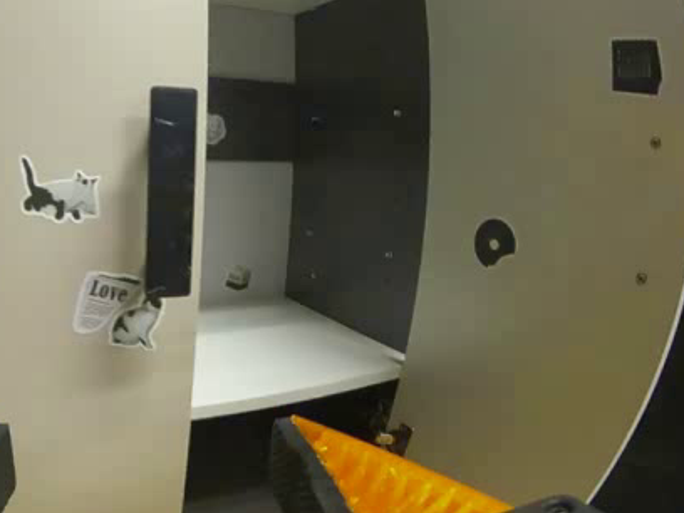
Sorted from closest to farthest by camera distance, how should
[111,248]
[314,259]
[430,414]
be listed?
1. [111,248]
2. [430,414]
3. [314,259]

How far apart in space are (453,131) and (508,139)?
6.6 centimetres

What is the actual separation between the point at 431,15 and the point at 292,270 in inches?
16.99

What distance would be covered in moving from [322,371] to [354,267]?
162 mm

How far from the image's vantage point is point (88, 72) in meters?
0.285

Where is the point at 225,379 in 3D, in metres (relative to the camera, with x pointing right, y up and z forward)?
(-0.101, -0.132, 0.485)

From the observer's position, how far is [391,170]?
0.566m

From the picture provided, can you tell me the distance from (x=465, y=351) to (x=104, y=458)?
0.319 meters

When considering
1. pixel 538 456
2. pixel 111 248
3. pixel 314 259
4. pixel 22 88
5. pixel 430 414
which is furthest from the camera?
pixel 314 259

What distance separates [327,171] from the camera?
660 mm

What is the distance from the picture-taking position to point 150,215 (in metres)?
0.301

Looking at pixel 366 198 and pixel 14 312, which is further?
pixel 366 198

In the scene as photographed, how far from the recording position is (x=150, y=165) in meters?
0.292

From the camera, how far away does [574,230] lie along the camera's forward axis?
381 millimetres

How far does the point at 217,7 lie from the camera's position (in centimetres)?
61.1

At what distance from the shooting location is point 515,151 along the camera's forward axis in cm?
41.8

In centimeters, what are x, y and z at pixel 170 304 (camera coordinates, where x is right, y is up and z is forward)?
(-11.7, -3.9, 35.8)

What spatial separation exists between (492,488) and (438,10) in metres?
0.488

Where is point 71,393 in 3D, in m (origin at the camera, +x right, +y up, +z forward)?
(-0.180, -0.116, 0.334)

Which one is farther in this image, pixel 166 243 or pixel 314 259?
pixel 314 259

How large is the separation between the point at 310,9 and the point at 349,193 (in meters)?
0.274

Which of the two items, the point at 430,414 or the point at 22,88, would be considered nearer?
the point at 22,88

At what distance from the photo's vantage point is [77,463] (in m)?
0.353
